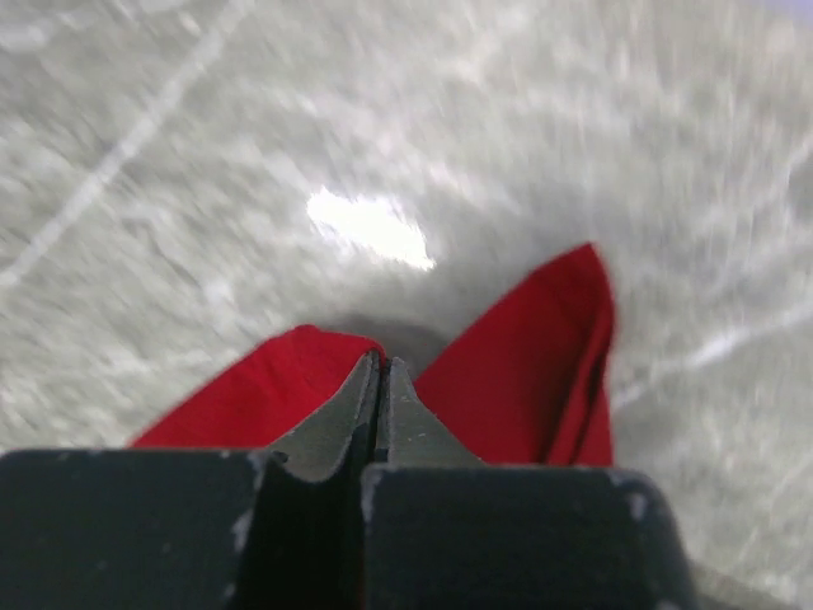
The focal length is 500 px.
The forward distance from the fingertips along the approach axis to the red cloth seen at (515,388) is 2cm.
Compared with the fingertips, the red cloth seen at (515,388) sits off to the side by 5cm right.
